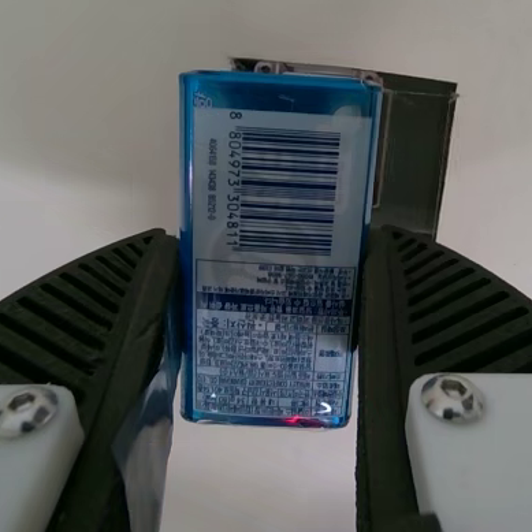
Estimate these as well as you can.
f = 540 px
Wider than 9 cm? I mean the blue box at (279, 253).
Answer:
No.
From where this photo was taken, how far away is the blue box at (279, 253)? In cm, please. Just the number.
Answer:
11.3
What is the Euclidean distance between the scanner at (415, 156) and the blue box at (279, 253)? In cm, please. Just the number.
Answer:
7.1
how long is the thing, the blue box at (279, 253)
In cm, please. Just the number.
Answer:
7.7
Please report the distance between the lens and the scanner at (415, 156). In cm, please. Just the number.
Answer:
16.7
